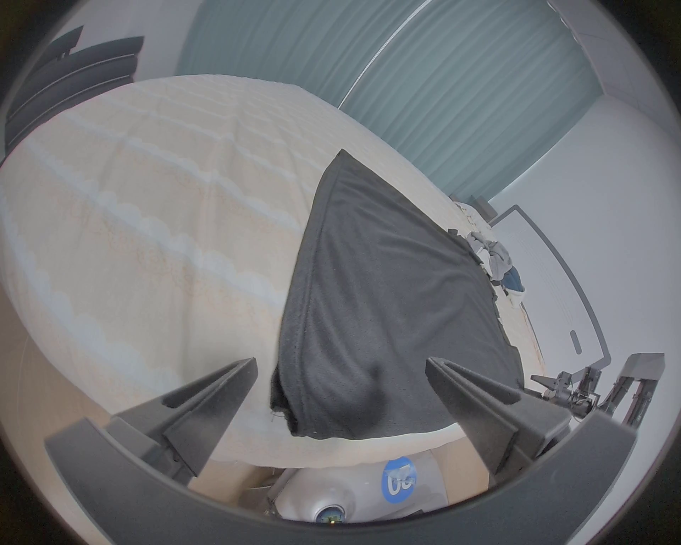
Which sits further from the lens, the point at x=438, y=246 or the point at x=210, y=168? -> point at x=438, y=246
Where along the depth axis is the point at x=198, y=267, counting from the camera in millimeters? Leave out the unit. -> 97
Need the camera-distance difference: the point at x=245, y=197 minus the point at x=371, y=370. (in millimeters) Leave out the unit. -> 25
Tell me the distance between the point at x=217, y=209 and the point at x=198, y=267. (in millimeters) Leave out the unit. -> 55
